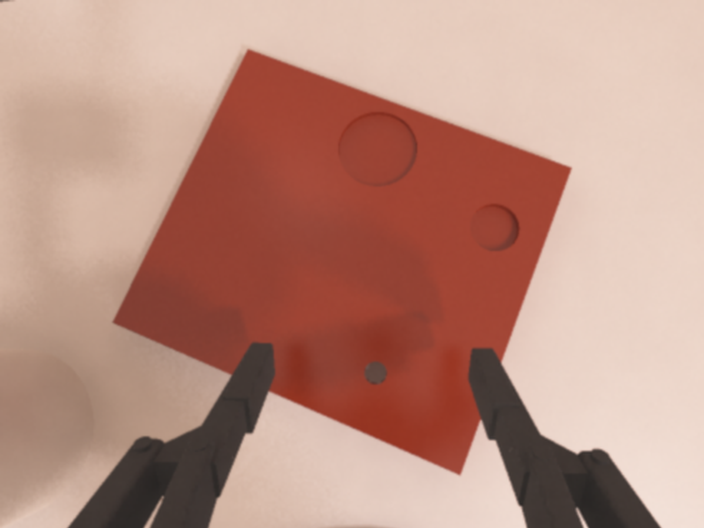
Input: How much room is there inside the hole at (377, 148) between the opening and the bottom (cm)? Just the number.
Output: 0.3
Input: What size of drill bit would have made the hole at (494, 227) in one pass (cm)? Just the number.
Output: 2.4
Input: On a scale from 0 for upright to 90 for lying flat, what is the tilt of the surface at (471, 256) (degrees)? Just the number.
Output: 90
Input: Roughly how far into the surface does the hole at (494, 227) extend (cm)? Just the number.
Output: 0.4
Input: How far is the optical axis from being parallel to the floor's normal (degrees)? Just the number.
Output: 11
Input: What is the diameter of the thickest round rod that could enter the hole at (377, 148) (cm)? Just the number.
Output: 3.9
